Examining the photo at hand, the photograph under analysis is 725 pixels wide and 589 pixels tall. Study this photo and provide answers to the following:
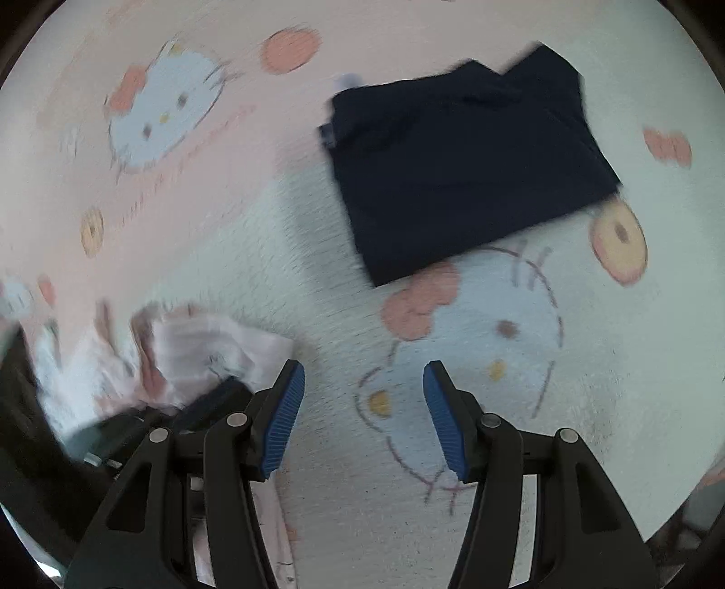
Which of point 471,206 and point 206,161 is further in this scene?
point 206,161

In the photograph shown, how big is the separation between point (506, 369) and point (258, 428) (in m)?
0.116

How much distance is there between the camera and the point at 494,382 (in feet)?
0.409

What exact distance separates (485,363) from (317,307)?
9.3 cm

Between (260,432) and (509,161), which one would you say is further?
(509,161)

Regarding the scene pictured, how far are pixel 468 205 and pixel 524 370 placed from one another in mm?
92

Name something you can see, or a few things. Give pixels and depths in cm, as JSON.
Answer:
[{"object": "folded navy garment", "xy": [462, 159], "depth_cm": 13.7}, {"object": "printed bed cover", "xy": [362, 468], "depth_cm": 13.2}]

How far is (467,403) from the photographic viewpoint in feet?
0.274

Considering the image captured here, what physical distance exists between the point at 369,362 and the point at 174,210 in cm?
20.5

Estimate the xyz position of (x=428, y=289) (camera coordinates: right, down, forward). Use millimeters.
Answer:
(35, -8, 140)

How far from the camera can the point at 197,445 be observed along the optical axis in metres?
0.064

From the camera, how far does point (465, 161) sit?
137 mm

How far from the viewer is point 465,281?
13.6 cm

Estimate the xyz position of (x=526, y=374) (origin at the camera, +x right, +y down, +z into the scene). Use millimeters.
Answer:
(85, 36, 121)

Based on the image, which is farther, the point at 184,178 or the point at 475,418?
the point at 184,178

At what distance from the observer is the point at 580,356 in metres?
0.115

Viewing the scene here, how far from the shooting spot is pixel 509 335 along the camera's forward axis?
127mm

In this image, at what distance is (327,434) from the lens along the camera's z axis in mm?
139
